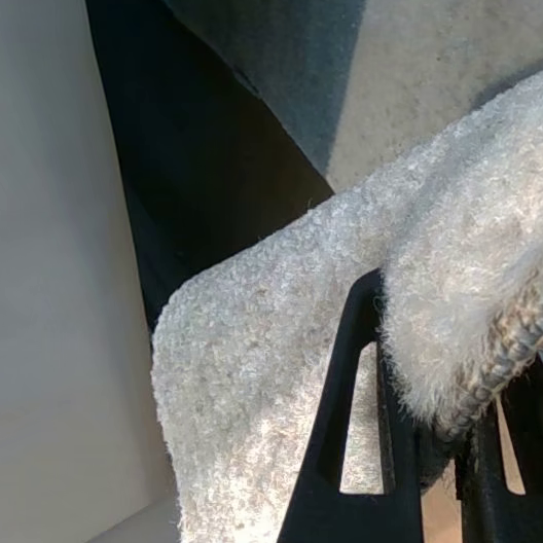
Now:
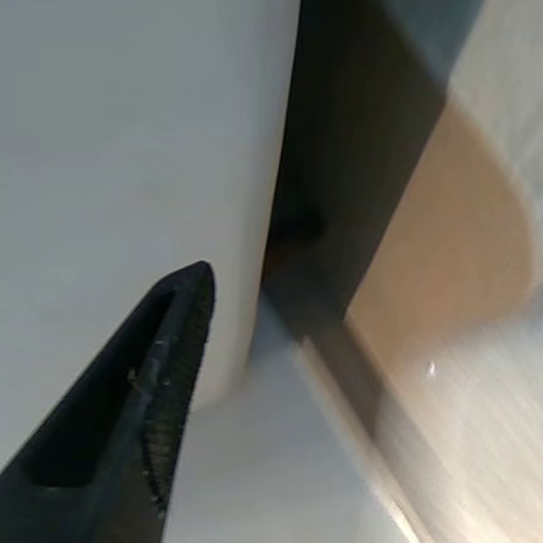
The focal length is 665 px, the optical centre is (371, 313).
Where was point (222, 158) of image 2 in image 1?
[27, 304]
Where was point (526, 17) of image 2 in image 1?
[360, 135]
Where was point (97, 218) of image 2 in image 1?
out of view
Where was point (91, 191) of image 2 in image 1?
out of view
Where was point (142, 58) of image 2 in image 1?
out of view
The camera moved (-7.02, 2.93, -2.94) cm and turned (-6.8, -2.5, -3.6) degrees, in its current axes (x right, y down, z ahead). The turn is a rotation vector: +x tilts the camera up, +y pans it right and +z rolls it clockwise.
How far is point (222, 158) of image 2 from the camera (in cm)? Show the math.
Same point in image 1: (27, 304)
Lens distortion: small
Corrected for the turn = (27, 304) rotated by (6.8, 2.5, 3.6) degrees = (63, 205)
Shift in x = 63 - 222 = -159 px
Pixels from centre = 63 - 371 = -308 px
Depth = (focal length * move right - pixels from centre * move ahead) / shift = (665 * (-7.02) - (-308) * (-2.94)) / (-159) = (-4668.3 - 905.52) / (-159) = -5573.82 / (-159) = 35.1 cm
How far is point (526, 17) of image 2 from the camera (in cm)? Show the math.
Same point in image 1: (360, 135)
Lens distortion: small
Corrected for the turn = (360, 135) rotated by (6.8, 2.5, 3.6) degrees = (403, 48)
Shift in x = 403 - 526 = -123 px
Pixels from centre = 403 - 371 = 32 px
Depth = (focal length * move right - pixels from centre * move ahead) / shift = (665 * (-7.02) - 32 * (-2.94)) / (-123) = (-4668.3 - (-94.08)) / (-123) = -4574.22 / (-123) = 37.2 cm
